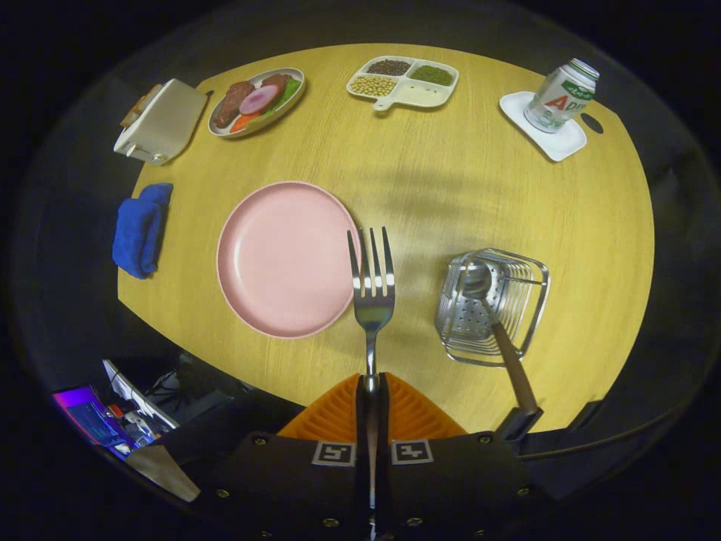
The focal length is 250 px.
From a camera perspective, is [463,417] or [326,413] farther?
[463,417]

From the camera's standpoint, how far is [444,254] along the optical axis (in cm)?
26.3

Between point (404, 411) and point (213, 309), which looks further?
point (213, 309)

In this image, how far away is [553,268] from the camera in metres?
0.231

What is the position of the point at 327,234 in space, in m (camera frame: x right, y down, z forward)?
(-0.040, -0.049, 0.285)

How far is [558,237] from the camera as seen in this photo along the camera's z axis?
0.748ft

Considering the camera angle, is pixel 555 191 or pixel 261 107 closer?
pixel 555 191

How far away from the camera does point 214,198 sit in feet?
1.102

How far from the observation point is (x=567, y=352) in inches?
8.67

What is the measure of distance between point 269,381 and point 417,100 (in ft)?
1.666

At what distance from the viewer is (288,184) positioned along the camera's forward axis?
283 mm

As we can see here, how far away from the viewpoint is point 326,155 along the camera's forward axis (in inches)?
11.57

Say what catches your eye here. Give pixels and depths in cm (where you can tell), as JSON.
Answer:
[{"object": "wire cutlery holder", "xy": [488, 302]}, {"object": "blue cloth", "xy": [141, 230]}, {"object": "white box", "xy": [161, 121]}, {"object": "white coaster", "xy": [566, 144]}, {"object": "pink plate", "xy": [278, 259], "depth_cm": 30.3}, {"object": "metal fork", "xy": [371, 289]}]

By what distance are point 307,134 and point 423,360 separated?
1.249 feet

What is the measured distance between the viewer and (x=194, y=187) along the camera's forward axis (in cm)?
35.1

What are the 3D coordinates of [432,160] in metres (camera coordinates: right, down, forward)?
(0.086, -0.156, 0.264)

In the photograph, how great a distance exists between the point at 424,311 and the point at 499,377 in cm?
14.3

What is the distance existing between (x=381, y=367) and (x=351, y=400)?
184mm
